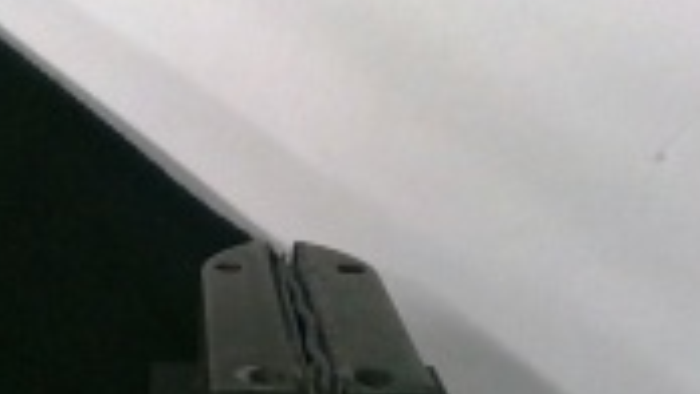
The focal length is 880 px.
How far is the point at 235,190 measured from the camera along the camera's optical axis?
0.14 m

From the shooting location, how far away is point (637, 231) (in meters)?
0.14

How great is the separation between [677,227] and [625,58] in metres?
0.03

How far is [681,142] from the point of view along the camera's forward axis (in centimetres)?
14.1

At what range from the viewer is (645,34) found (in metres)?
0.15

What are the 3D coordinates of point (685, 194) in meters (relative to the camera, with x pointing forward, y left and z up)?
(0.137, -0.048, 0.000)

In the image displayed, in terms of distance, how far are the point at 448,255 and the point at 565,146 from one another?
25mm

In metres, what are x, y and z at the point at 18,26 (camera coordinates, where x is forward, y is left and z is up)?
(0.152, 0.060, 0.031)

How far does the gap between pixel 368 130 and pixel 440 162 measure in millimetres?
12

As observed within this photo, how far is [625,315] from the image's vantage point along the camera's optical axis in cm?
12.9

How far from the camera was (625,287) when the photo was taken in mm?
131

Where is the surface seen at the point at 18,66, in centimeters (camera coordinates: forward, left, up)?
(14.2, 5.6, 2.2)

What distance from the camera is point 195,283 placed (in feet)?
0.37

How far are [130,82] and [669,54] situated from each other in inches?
3.39

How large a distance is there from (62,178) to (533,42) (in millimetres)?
78

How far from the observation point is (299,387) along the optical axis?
3.10 inches

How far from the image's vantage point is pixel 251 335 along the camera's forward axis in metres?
0.09

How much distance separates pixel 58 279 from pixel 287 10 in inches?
2.55
